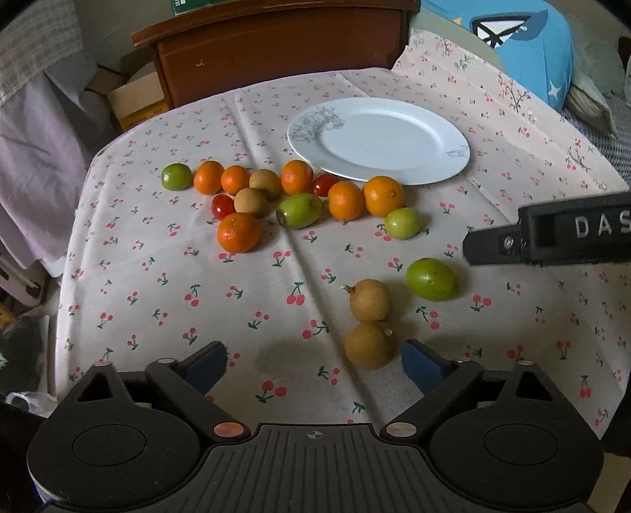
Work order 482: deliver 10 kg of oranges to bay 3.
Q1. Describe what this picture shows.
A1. A black gripper is held over a table with a cherry-patterned cloth, on which green, orange, red and brown fruits lie near a white plate.

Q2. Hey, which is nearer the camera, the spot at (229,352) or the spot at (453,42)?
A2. The spot at (229,352)

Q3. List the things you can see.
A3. A white plate, orange, green, brown and red fruits, a cherry-patterned tablecloth, a brown wooden piece of furniture, a blue item and a black gripper.

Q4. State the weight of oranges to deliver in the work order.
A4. 10 kg

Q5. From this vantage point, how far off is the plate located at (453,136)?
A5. 28.8 centimetres

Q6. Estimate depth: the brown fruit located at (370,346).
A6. 15.2 centimetres

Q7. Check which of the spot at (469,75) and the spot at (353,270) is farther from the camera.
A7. The spot at (469,75)

